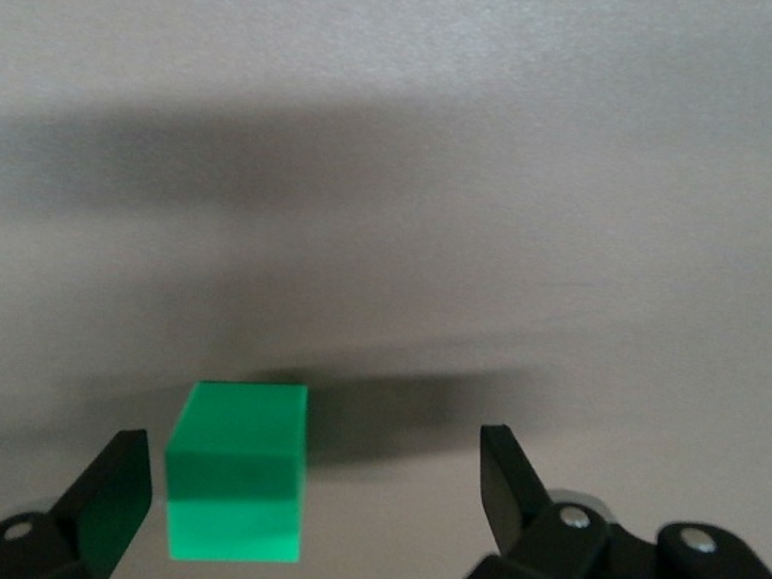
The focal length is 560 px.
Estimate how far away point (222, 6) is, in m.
0.14
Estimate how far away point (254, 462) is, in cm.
14.3
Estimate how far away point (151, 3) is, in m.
0.14
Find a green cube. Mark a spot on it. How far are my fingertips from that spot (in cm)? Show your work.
Where the fingertips would meet: pixel (316, 437), depth ~ 16.4 cm
Green cube: pixel (235, 452), depth ~ 14.4 cm
Forward = object depth - fingertip depth = 14.4 - 16.4 = -2.0 cm
Right of the fingertips ~ -1.9 cm
Down from the fingertips ~ -0.4 cm
Total distance = sqrt(forward**2 + right**2 + down**2) = sqrt((-2.0)**2 + (-1.9)**2 + (-0.4)**2) = 2.8 cm
